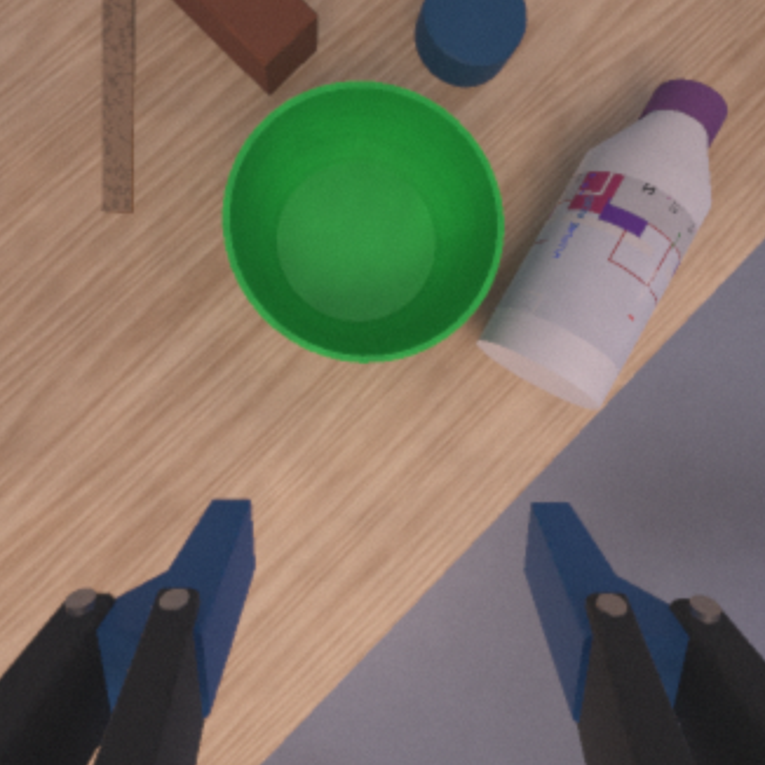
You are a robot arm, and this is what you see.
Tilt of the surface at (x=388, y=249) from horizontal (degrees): 0 degrees
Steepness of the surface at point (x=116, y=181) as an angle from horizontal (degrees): 0 degrees
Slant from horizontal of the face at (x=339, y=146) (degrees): 53 degrees
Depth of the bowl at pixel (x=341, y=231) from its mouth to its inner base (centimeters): 4 centimetres
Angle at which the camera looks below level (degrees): 82 degrees
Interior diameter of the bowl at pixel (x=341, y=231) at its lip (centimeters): 9 centimetres
